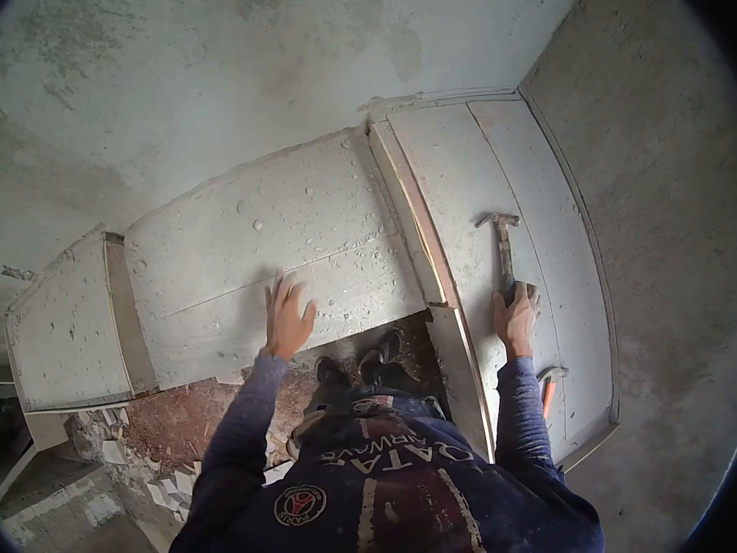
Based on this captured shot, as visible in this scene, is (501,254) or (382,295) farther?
(382,295)

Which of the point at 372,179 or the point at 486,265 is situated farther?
the point at 372,179

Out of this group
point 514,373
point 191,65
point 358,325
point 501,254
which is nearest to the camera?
point 191,65

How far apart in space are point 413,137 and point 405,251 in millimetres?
275

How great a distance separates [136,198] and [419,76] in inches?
29.78

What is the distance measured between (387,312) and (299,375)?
918 millimetres

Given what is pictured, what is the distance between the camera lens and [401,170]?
23.63 inches

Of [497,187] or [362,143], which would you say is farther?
[362,143]

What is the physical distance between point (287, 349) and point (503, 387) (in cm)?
40.5

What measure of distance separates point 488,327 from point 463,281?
118 millimetres

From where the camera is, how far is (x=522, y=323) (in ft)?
1.564

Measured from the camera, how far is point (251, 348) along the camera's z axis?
646 millimetres

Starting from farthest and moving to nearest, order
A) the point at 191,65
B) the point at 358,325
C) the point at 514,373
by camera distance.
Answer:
the point at 358,325 > the point at 514,373 > the point at 191,65

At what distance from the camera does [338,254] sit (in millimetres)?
671

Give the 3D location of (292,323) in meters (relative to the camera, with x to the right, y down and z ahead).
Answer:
(-0.140, 0.087, 0.504)

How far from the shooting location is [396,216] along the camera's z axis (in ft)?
2.262

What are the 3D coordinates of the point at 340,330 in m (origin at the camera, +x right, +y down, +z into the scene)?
(-0.064, 0.128, 0.656)

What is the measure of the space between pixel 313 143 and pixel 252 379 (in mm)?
587

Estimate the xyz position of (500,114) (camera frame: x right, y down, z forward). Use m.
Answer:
(0.371, -0.437, 0.621)

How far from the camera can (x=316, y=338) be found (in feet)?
2.134

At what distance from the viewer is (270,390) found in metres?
0.432

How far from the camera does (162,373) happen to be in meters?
0.607

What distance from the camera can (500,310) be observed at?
52.2 cm
